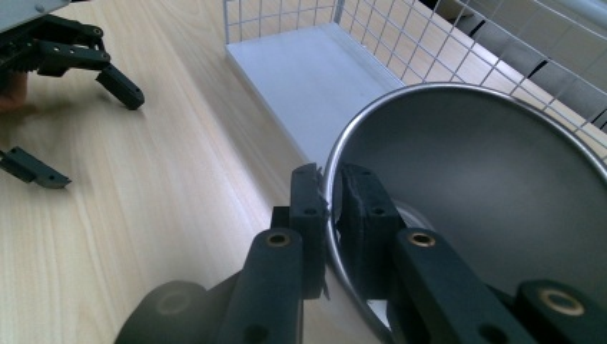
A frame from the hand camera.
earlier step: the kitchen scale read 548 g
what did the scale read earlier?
the scale read 548 g.
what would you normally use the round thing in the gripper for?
holding or mixing food
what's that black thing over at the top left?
another robot hand or gripper
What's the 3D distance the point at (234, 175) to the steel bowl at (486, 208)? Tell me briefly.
That's roughly 7 in.
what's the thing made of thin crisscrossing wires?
it's a wire basket or rack.
